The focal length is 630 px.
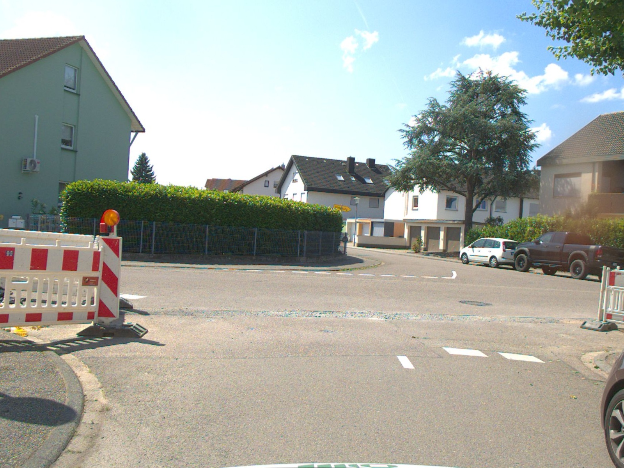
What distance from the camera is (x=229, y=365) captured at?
7.00 m

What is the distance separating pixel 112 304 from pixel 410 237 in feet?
170

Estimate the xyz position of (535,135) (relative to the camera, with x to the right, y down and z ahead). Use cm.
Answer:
(1624, -680, 4573)

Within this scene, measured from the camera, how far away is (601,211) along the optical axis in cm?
3859

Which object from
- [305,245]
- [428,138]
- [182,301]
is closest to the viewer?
[182,301]

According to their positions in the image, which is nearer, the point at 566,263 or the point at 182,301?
the point at 182,301

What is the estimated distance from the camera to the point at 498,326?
10.9 meters

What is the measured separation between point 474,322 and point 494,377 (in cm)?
437

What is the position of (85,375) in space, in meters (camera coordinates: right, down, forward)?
(-2.28, 1.36, 6.36)

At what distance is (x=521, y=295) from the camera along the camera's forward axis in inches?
624

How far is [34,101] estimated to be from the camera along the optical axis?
94.7ft

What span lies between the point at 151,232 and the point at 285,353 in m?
15.5

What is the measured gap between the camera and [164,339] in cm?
806

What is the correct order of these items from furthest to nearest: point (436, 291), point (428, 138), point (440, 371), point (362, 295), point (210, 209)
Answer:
1. point (428, 138)
2. point (210, 209)
3. point (436, 291)
4. point (362, 295)
5. point (440, 371)

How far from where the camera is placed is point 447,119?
4307cm

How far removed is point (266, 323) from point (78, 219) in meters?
14.1

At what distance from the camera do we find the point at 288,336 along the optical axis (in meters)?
8.59

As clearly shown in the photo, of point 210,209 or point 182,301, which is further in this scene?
point 210,209

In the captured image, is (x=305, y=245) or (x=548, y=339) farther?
(x=305, y=245)

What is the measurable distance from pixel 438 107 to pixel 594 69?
3732 centimetres

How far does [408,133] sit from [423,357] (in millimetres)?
42580

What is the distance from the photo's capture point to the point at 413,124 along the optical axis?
47.6m

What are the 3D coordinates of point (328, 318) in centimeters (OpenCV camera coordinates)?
(28, 132, 1041)
